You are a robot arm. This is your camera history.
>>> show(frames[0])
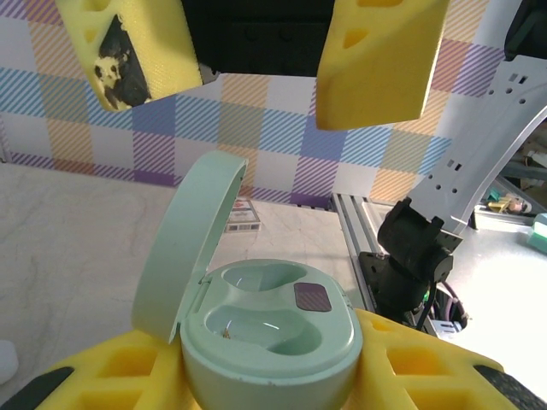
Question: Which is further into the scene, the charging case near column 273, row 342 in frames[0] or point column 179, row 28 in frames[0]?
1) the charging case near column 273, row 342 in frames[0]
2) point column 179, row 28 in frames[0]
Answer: 2)

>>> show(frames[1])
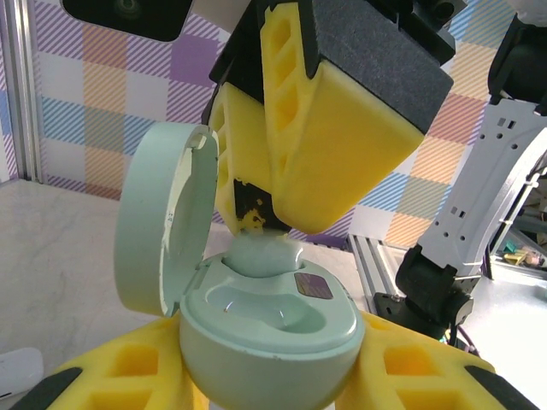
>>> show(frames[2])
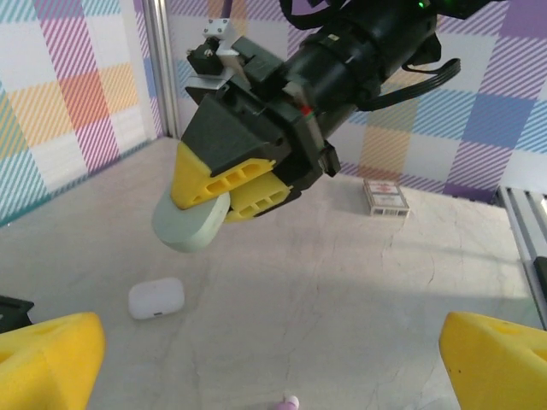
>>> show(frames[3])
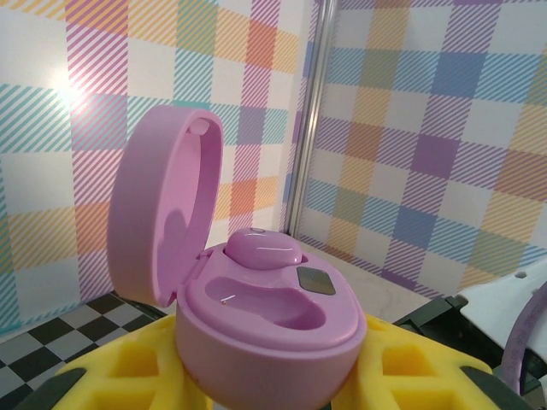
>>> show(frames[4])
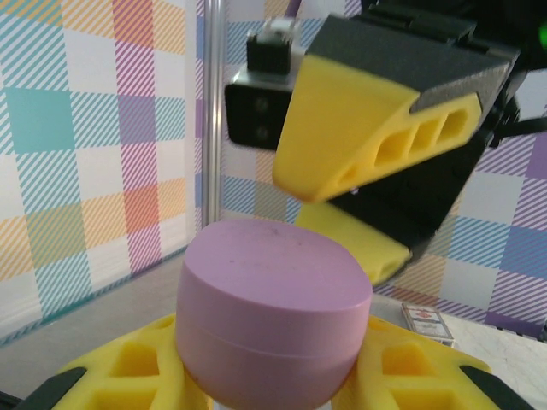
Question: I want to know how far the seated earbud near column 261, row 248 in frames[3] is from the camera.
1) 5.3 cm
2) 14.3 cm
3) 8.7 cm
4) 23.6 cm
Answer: 3)

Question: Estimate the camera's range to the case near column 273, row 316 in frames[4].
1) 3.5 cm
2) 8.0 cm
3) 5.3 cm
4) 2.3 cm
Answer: 3)

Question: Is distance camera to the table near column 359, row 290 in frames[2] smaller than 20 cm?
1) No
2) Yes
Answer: 1)

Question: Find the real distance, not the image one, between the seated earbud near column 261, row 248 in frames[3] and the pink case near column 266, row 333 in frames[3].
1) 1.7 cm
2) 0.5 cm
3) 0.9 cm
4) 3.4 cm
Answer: 4)

